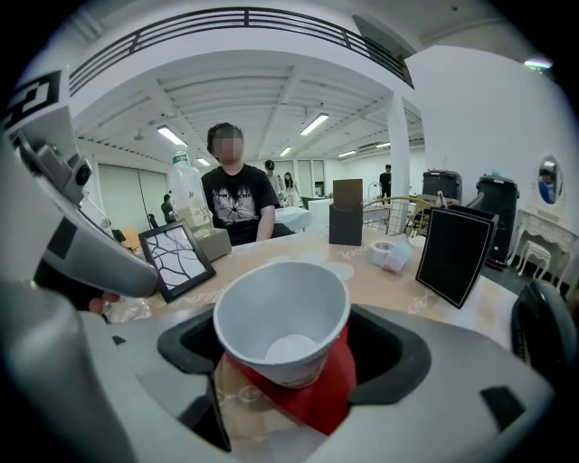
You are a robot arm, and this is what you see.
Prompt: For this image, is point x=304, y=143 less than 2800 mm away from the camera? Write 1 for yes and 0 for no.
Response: 0

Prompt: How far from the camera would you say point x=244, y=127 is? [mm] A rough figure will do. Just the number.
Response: 2691

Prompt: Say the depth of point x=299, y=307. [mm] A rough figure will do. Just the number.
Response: 112

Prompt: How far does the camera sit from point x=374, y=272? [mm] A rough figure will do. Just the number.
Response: 208

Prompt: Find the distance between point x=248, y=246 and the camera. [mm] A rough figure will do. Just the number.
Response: 386

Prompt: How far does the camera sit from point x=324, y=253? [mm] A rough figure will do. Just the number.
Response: 298

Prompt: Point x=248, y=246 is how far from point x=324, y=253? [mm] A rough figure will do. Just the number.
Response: 217

